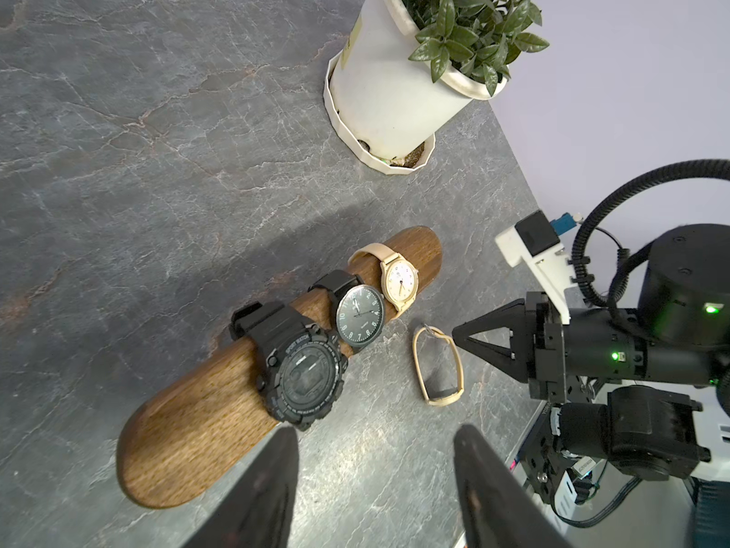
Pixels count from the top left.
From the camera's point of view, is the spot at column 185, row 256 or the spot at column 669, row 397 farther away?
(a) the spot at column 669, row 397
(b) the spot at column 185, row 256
(a) the spot at column 669, row 397
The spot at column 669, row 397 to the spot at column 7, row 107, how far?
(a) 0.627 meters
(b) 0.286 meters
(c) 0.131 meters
(a) 0.627 meters
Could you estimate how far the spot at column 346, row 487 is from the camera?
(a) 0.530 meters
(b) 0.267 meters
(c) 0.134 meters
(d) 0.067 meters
(b) 0.267 meters
